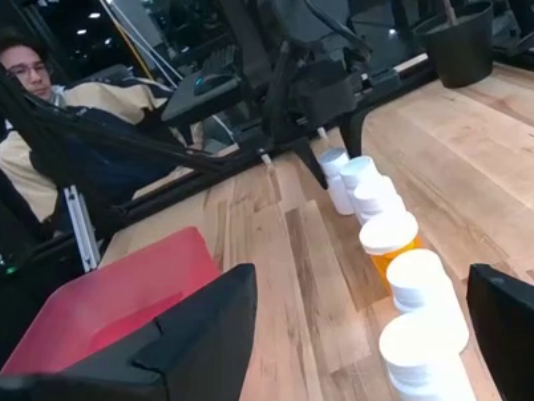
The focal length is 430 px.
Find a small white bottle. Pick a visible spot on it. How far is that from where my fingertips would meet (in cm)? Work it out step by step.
Where the fingertips would meet: pixel (370, 280), depth: about 10.9 cm
Small white bottle: pixel (428, 376), depth: about 21.8 cm
Ahead = object depth - fingertip depth = 21.8 - 10.9 = 10.9 cm
Right of the fingertips: about 4.0 cm
Down from the fingertips: about 6.8 cm
Distance = sqrt(ahead^2 + right^2 + down^2) = sqrt(10.9^2 + 4.0^2 + 6.8^2) = 13.5 cm
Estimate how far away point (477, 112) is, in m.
0.587
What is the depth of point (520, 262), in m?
0.339
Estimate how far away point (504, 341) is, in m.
0.089
